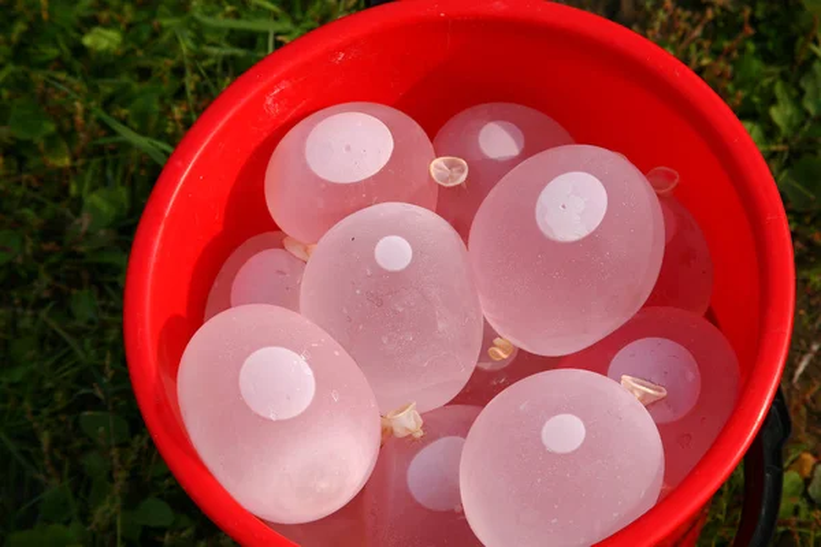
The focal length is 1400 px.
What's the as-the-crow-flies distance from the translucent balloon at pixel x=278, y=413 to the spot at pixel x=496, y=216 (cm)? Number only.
11.8
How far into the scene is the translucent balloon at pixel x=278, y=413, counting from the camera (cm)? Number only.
51.3
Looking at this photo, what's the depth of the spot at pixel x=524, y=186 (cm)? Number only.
54.9
